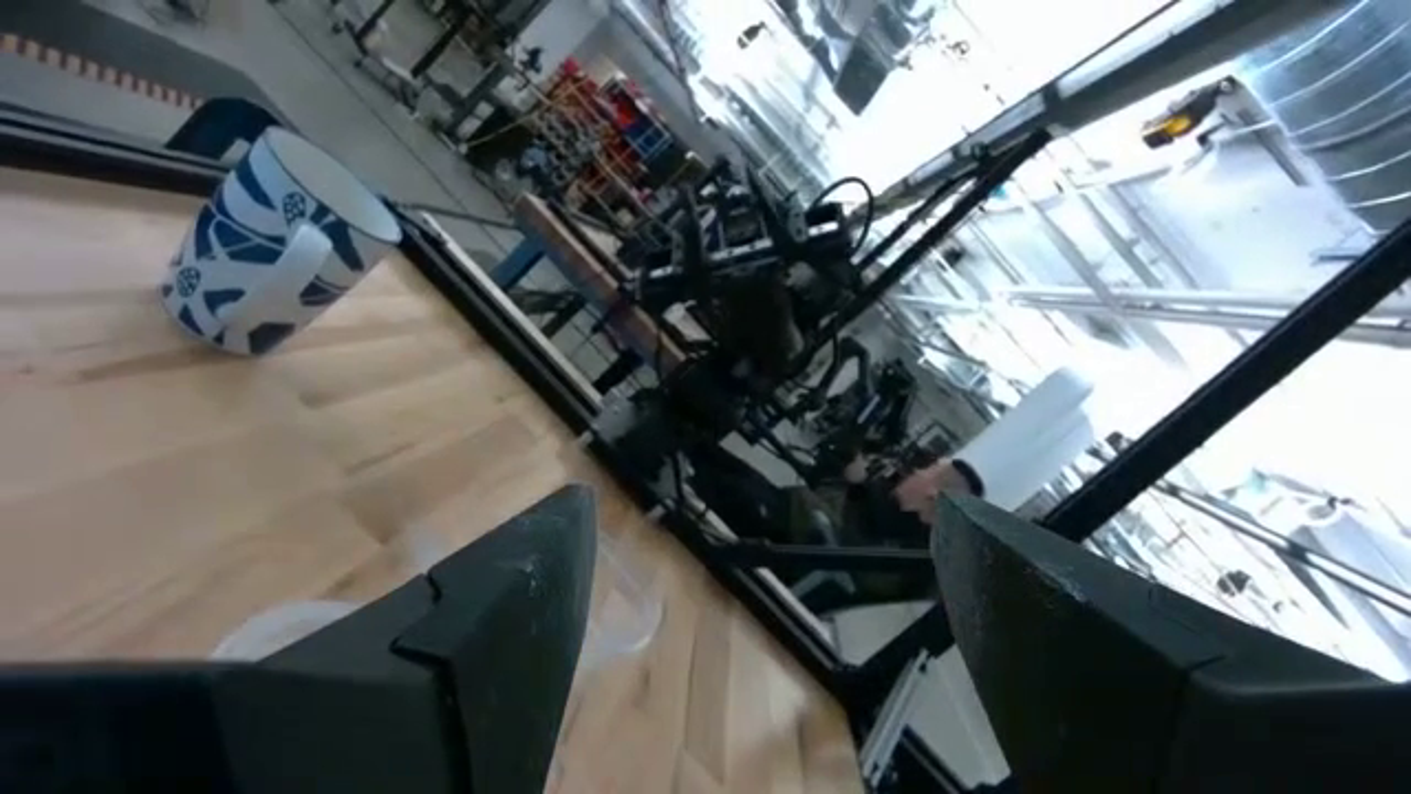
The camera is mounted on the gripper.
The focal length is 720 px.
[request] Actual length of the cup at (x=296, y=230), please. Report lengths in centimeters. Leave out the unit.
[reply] 12.7
